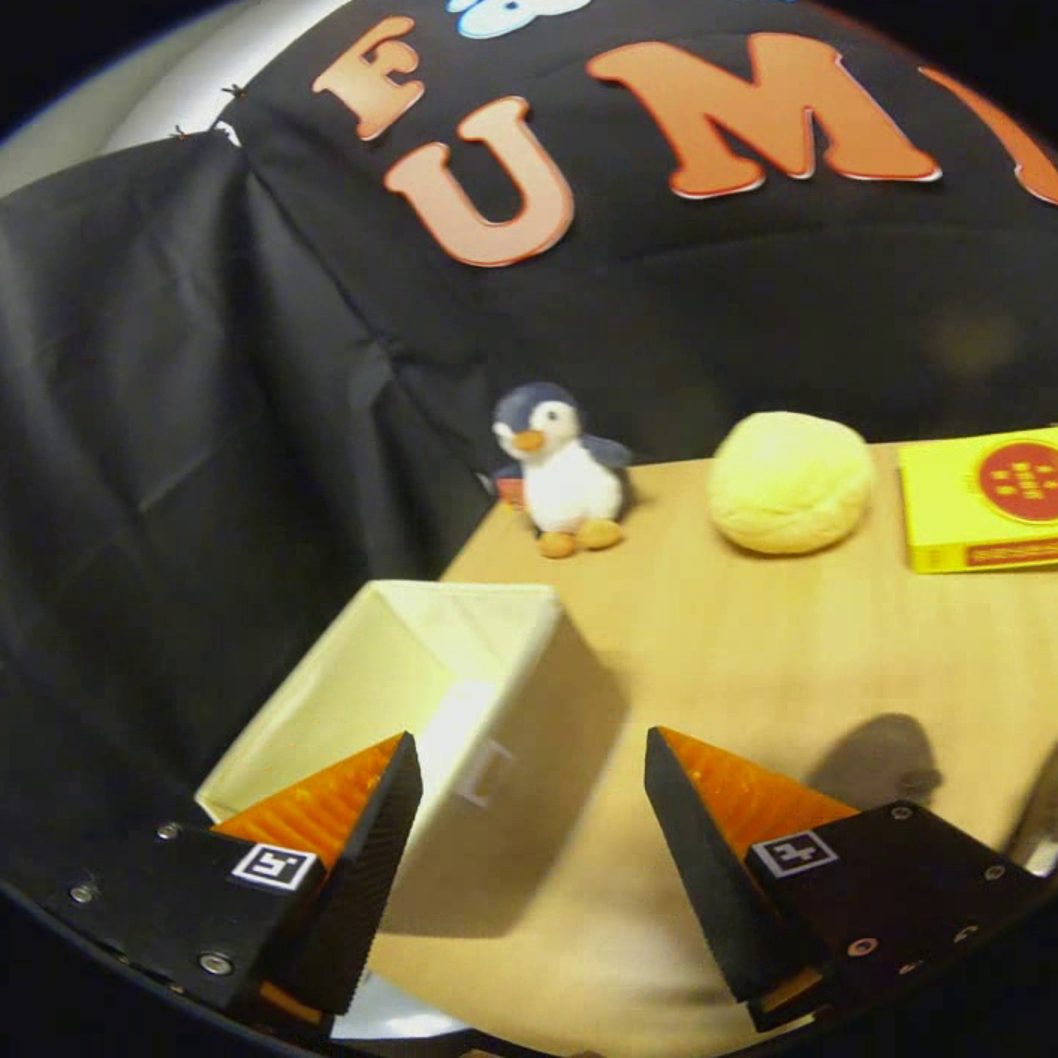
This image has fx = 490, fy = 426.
- What would the coordinates of the toy penguin be in the camera's reference frame (x right, y down, z forward), in cm?
= [5.9, -10.5, 57.0]
